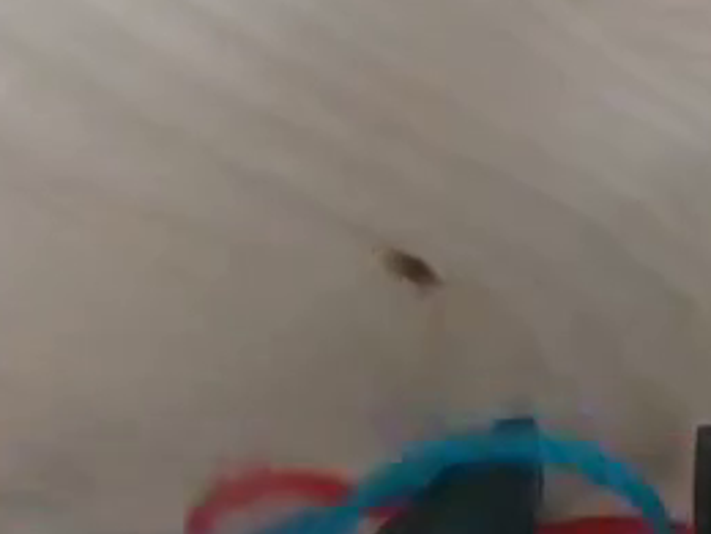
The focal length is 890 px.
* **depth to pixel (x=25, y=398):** 10.5cm
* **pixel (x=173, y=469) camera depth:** 10.6cm
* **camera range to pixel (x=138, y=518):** 10.7cm
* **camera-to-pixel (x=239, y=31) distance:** 9.5cm
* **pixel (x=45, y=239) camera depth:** 10.1cm
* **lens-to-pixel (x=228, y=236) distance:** 10.0cm
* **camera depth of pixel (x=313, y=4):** 9.4cm
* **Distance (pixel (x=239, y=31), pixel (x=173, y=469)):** 4.9cm
